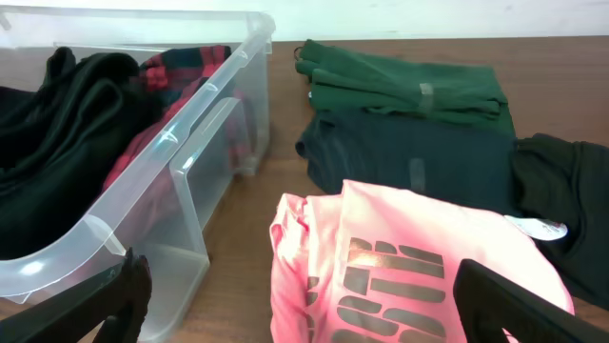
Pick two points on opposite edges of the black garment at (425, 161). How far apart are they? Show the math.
True size ~ 20.6 cm
Opposite edges: (296, 146), (510, 171)
Size in pixels = sqrt((510 - 296)**2 + (171 - 146)**2) = 215 px
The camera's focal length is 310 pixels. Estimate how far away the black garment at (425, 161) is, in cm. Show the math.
Depth = focal length * true size / size in pixels = 310 * 20.6 / 215 = 29.7 cm
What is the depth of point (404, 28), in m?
0.559
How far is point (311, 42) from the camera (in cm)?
44.1
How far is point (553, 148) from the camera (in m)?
0.274
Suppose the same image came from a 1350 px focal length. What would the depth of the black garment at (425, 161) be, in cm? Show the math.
Depth = focal length * true size / size in pixels = 1350 * 20.6 / 215 = 129.3 cm
